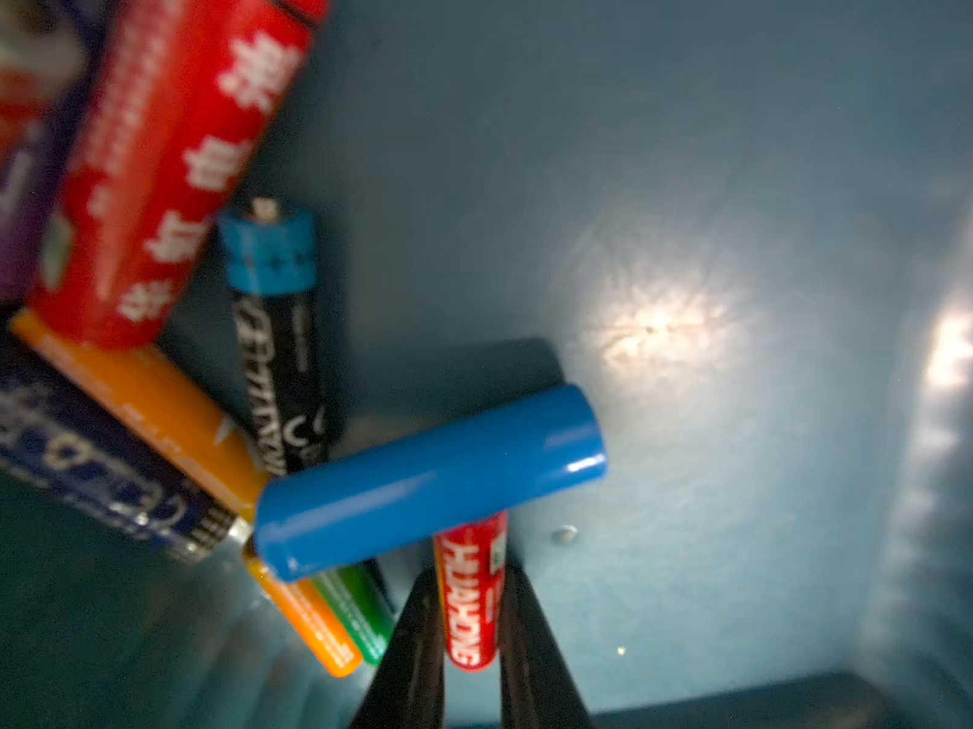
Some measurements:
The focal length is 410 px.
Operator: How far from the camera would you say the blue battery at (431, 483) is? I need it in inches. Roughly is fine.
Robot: The camera is 2 in from the blue battery at (431, 483).
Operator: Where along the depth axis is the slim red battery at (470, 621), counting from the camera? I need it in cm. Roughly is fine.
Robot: It's 8 cm away.
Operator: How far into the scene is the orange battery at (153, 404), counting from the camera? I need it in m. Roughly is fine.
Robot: Approximately 0.06 m.
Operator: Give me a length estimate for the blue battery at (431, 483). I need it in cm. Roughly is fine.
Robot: Somewhere around 5 cm.
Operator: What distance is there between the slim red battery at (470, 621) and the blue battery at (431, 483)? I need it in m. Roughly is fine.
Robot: Looks like 0.05 m.
